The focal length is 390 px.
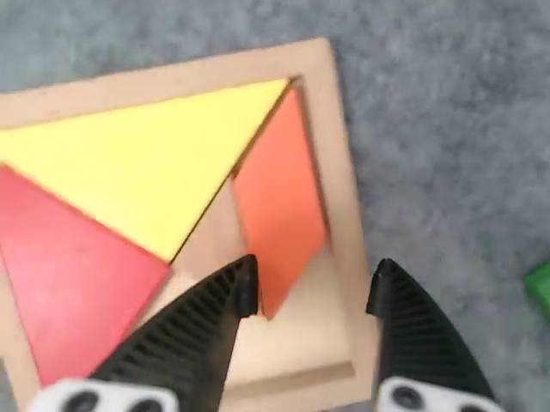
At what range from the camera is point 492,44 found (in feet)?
0.428

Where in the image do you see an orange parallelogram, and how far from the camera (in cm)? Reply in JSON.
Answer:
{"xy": [280, 215], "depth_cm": 12.4}

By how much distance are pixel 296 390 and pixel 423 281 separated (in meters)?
0.060

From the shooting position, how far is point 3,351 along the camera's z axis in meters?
0.123

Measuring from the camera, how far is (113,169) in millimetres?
119

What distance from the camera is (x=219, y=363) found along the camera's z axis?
0.095 metres

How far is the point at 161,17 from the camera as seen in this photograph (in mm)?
123

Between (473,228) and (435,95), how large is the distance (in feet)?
0.159

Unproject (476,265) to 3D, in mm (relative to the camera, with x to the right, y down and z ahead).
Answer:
(69, 21, 140)

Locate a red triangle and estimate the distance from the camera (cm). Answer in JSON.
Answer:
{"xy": [70, 292], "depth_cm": 12.2}

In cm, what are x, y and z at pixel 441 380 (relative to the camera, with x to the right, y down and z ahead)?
(3.2, 3.5, 7.9)

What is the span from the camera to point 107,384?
75 mm

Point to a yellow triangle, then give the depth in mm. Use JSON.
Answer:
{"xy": [145, 162], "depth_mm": 119}

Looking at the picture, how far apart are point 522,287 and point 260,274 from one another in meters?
0.097

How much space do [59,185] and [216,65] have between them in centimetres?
6.0

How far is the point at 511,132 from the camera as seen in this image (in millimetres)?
135

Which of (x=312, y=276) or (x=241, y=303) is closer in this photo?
(x=241, y=303)

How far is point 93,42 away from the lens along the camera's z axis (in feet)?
0.402
